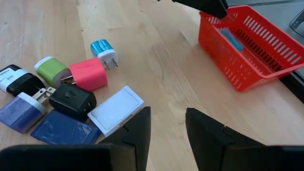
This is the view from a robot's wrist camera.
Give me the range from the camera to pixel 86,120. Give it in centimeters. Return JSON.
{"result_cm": 18.8}
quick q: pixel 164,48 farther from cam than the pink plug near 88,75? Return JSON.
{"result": true}
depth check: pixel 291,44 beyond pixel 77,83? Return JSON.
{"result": true}
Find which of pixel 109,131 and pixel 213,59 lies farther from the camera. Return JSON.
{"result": "pixel 213,59"}
